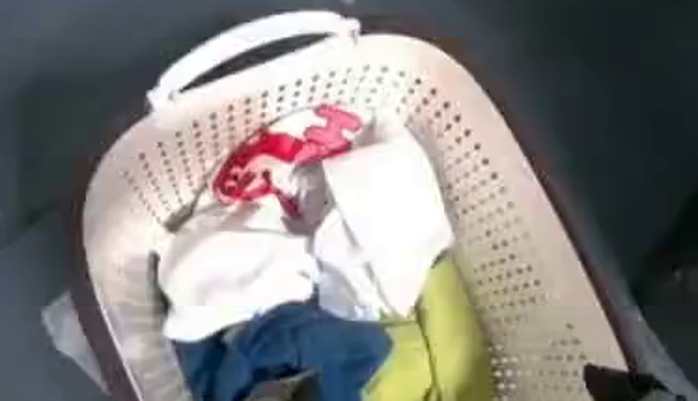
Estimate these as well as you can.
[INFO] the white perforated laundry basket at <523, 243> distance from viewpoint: 453 mm.
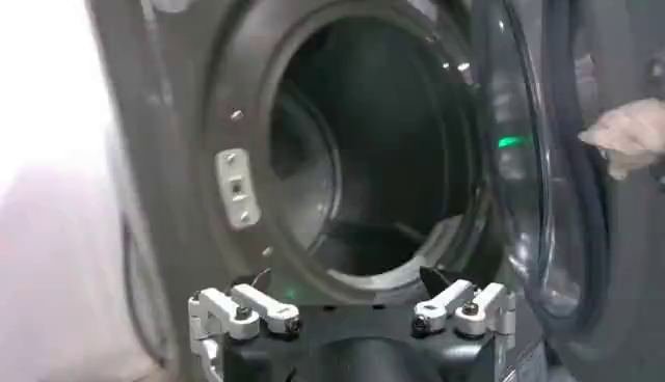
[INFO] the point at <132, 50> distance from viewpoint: 326 mm.
